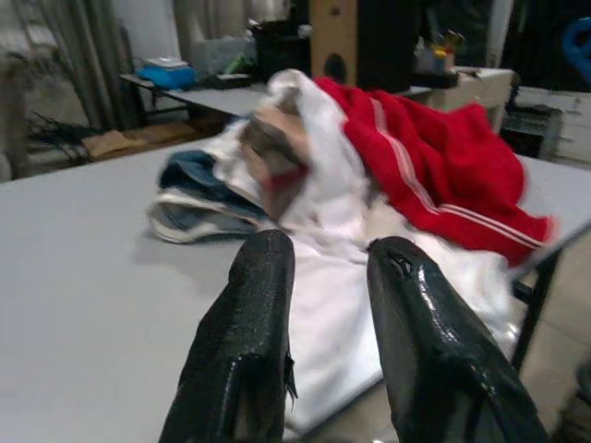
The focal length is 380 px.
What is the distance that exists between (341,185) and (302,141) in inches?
2.52

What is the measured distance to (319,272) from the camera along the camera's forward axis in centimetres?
34.7

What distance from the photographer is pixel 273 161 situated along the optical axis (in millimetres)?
398

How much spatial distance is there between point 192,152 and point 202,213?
0.362 feet

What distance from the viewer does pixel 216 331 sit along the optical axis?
6.3 centimetres

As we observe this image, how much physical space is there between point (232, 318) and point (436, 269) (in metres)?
0.042

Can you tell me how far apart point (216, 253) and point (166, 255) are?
0.188ft

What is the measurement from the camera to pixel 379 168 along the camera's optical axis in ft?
1.372

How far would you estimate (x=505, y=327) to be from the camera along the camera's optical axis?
0.307 metres

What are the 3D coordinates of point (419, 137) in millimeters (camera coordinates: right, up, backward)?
(148, 106, -465)

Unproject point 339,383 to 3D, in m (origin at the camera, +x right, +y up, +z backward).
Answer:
(0.028, -0.115, -0.268)

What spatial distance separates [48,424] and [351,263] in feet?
0.852

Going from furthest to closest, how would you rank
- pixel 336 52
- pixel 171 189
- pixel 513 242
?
1. pixel 336 52
2. pixel 171 189
3. pixel 513 242

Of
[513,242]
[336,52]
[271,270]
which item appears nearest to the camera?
[271,270]

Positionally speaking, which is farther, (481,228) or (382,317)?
(481,228)

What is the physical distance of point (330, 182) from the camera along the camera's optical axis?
0.410 meters

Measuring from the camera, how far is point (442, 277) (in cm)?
7.5

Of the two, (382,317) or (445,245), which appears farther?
(445,245)

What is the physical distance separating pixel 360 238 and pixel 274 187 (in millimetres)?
103

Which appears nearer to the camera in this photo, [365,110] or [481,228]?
[481,228]

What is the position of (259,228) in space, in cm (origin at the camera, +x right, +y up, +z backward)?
(-4.5, -0.7, -42.5)

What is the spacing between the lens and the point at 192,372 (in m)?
0.059

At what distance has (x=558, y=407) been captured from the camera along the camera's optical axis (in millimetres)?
850
